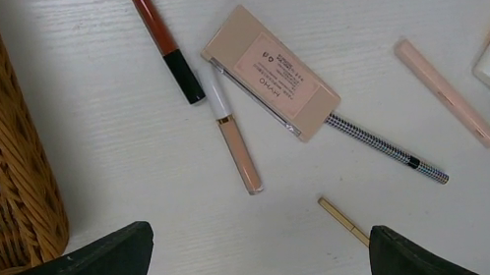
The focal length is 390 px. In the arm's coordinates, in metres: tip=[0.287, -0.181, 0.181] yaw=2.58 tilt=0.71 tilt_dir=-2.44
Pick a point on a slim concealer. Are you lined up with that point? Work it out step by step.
Slim concealer: pixel (235, 137)
Where the gripper would land, going straight down: (216, 166)
Error right in the picture ~ 0.015 m
Error up in the picture ~ 0.023 m
Picture right, in the arm's axes = (cos(yaw), sin(yaw)) = (cos(2.58), sin(2.58)) = (-0.846, 0.533)
Picture up, in the arm's axes = (-sin(yaw), cos(yaw)) = (-0.533, -0.846)
Move = error right * picture right + error up * picture up = 0.015 * (-0.846, 0.533) + 0.023 * (-0.533, -0.846) = (-0.025, -0.011) m
New position = tip + move = (0.287, -0.181) + (-0.025, -0.011) = (0.262, -0.192) m
Length of the move = sqrt((-0.025)**2 + (-0.011)**2) = 0.027 m
Lined up (within 0.02 m)? 0.027 >= 0.02, so no
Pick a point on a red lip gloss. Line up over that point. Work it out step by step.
Red lip gloss: pixel (153, 26)
Where the gripper would land, going straight down: (216, 166)
Error right in the picture ~ -0.040 m
Error up in the picture ~ 0.100 m
Picture right, in the arm's axes = (cos(yaw), sin(yaw)) = (cos(2.58), sin(2.58)) = (-0.846, 0.533)
Picture up, in the arm's axes = (-sin(yaw), cos(yaw)) = (-0.533, -0.846)
Move = error right * picture right + error up * picture up = -0.040 * (-0.846, 0.533) + 0.100 * (-0.533, -0.846) = (-0.019, -0.106) m
New position = tip + move = (0.287, -0.181) + (-0.019, -0.106) = (0.268, -0.287) m
Length of the move = sqrt((-0.019)**2 + (-0.106)**2) = 0.108 m
Lined up before the move (within 0.02 m)? 0.108 >= 0.02, so no
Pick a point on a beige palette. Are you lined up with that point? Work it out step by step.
Beige palette: pixel (272, 72)
Where the gripper would land, going straight down: (216, 166)
Error right in the picture ~ 0.043 m
Error up in the picture ~ 0.071 m
Picture right, in the arm's axes = (cos(yaw), sin(yaw)) = (cos(2.58), sin(2.58)) = (-0.846, 0.533)
Picture up, in the arm's axes = (-sin(yaw), cos(yaw)) = (-0.533, -0.846)
Move = error right * picture right + error up * picture up = 0.043 * (-0.846, 0.533) + 0.071 * (-0.533, -0.846) = (-0.074, -0.037) m
New position = tip + move = (0.287, -0.181) + (-0.074, -0.037) = (0.213, -0.218) m
Length of the move = sqrt((-0.074)**2 + (-0.037)**2) = 0.083 m
Lined up (within 0.02 m)? 0.083 >= 0.02, so no
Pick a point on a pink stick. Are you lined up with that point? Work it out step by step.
Pink stick: pixel (447, 91)
Where the gripper would land, going straight down: (216, 166)
Error right in the picture ~ 0.193 m
Error up in the picture ~ 0.058 m
Picture right, in the arm's axes = (cos(yaw), sin(yaw)) = (cos(2.58), sin(2.58)) = (-0.846, 0.533)
Picture up, in the arm's axes = (-sin(yaw), cos(yaw)) = (-0.533, -0.846)
Move = error right * picture right + error up * picture up = 0.193 * (-0.846, 0.533) + 0.058 * (-0.533, -0.846) = (-0.194, 0.054) m
New position = tip + move = (0.287, -0.181) + (-0.194, 0.054) = (0.093, -0.127) m
Length of the move = sqrt((-0.194)**2 + 0.054**2) = 0.201 m
Lined up (within 0.02 m)? 0.201 >= 0.02, so no
